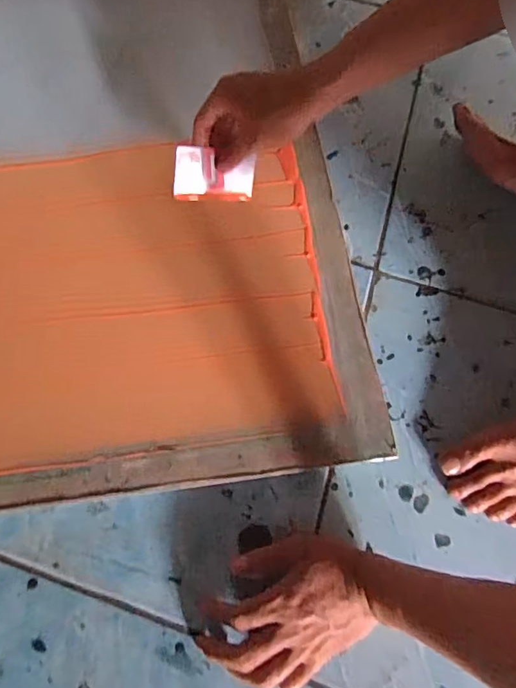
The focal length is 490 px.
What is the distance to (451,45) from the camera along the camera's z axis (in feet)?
1.191

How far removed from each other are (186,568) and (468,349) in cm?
37.4

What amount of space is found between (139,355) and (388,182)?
37.2 cm

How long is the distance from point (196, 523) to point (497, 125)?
0.608m

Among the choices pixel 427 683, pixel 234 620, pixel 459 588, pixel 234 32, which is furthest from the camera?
pixel 234 32

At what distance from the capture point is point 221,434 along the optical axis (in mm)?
510

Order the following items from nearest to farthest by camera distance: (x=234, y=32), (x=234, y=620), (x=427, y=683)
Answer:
(x=234, y=620), (x=427, y=683), (x=234, y=32)

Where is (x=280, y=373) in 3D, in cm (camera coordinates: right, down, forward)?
(2.0, 2.3, 52.9)

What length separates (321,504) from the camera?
0.530 m

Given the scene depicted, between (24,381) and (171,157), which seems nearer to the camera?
(24,381)

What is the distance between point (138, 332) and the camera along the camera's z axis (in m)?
0.519

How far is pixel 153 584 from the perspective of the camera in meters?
0.500

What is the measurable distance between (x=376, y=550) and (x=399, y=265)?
0.987 feet

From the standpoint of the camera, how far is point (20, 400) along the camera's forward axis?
0.493 metres

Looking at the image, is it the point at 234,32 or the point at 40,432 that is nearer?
the point at 40,432

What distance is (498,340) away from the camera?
0.582 metres

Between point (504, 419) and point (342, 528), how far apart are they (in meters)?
0.205

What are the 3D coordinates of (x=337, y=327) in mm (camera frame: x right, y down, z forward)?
(82, -25, 543)

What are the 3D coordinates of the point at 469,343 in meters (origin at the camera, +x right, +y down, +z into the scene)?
(0.231, -0.010, 0.580)

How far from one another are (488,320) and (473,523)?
0.211 metres

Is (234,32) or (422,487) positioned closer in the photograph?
(422,487)

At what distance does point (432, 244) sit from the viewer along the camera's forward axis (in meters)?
0.597

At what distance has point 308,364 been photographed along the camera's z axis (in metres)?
0.533
